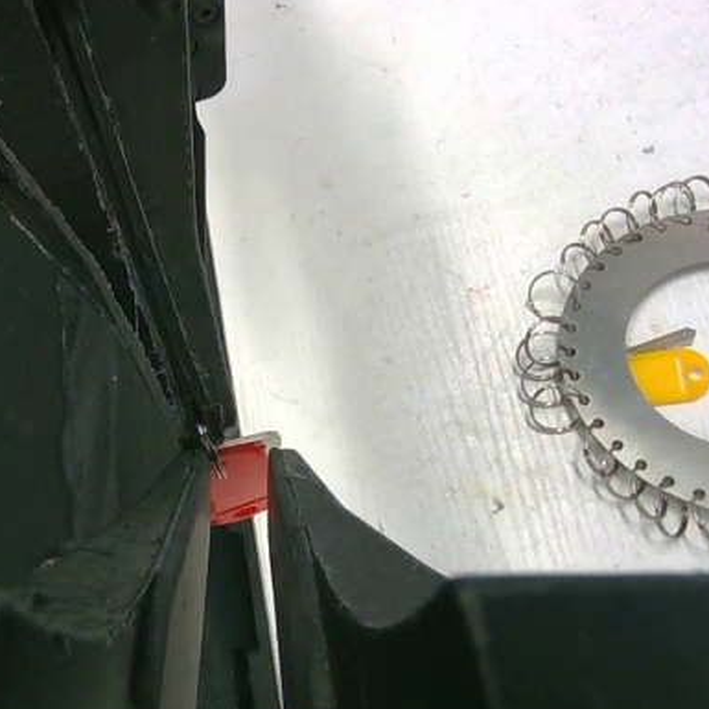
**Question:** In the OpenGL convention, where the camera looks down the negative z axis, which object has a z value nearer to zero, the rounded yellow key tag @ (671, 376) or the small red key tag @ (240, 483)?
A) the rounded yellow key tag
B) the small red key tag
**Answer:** B) the small red key tag

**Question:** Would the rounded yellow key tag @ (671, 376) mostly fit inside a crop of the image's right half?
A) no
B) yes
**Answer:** B) yes

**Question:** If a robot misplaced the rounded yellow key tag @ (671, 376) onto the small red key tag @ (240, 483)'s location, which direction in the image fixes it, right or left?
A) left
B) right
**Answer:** B) right

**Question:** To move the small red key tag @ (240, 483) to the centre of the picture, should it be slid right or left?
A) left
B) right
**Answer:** B) right

